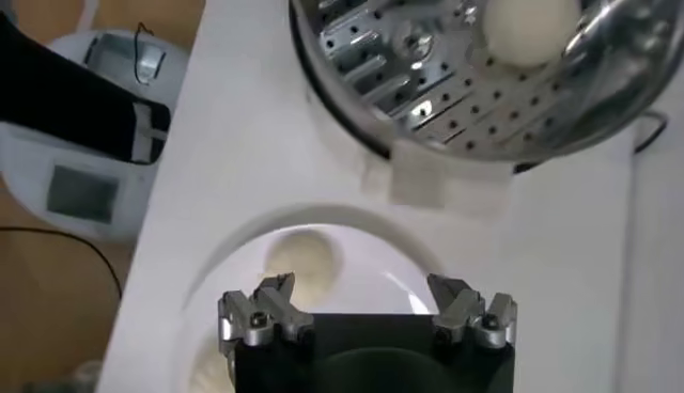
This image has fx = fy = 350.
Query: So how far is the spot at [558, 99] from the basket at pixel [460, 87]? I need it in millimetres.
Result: 88 millimetres.
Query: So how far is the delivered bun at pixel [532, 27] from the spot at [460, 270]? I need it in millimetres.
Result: 269 millimetres.
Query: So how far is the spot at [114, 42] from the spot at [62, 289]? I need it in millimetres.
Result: 779 millimetres.
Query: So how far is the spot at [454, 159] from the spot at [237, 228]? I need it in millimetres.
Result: 275 millimetres.
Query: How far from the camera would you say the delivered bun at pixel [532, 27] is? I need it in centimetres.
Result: 27.1 centimetres.
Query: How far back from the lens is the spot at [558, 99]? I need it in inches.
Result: 12.0 inches.
